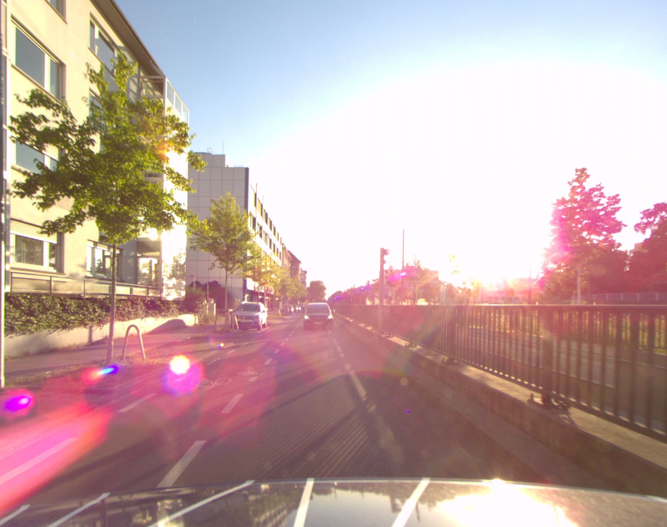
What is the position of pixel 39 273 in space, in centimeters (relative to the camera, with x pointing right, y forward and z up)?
(-984, 1077, -32)

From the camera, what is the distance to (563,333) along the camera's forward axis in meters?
3.25

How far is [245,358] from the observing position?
1008 centimetres

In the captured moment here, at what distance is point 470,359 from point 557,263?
984cm

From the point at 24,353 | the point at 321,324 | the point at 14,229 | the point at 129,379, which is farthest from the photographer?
the point at 321,324

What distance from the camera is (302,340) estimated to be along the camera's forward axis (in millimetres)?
14921

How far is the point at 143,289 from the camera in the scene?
17.4 m

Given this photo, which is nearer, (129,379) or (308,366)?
(129,379)

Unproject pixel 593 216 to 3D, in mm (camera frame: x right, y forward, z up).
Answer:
(8506, 12183, 1437)

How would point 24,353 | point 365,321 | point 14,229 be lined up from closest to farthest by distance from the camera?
1. point 24,353
2. point 14,229
3. point 365,321

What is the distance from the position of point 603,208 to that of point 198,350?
15089 millimetres

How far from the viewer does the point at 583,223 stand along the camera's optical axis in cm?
1267

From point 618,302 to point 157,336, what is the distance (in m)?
57.8

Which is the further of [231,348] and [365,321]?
[365,321]

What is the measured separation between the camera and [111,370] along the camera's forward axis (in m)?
6.55

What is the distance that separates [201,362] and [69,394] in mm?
4234

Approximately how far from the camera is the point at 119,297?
42.0 feet

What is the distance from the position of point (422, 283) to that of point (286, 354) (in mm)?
23507

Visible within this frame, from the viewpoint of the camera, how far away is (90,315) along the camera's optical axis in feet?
35.2

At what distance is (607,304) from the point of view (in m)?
50.7

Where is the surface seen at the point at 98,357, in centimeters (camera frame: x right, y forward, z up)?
(-655, 878, -259)

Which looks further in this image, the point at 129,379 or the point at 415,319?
the point at 415,319

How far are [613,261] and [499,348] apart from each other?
89.5 m
